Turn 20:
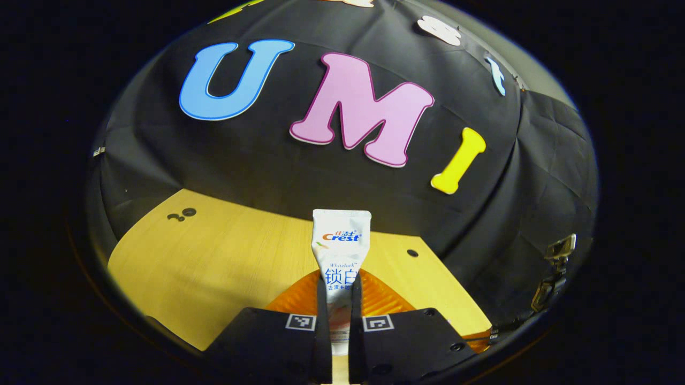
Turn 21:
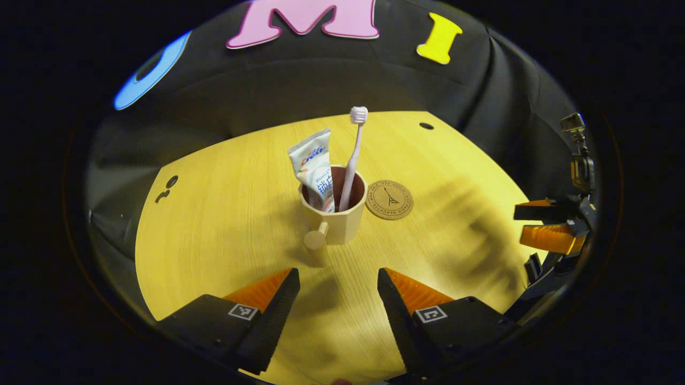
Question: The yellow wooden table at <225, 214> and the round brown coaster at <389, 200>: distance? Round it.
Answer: The actual distance between the yellow wooden table at <225, 214> and the round brown coaster at <389, 200> is close to 31cm.

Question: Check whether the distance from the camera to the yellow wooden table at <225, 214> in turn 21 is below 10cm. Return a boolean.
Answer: false

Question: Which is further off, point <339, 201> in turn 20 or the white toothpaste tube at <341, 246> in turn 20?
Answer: Looking at point <339, 201> in turn 20 and the white toothpaste tube at <341, 246> in turn 20, the one further back is point <339, 201> in turn 20.

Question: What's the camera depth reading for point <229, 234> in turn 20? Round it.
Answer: Looking through the camera, point <229, 234> in turn 20 is about 41cm away.

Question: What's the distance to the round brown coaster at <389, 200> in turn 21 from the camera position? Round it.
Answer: The round brown coaster at <389, 200> in turn 21 has a depth from the camera of 30cm.

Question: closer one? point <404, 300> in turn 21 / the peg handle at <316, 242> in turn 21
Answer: Measured from the camera, the closer of point <404, 300> in turn 21 and the peg handle at <316, 242> in turn 21 is point <404, 300> in turn 21.

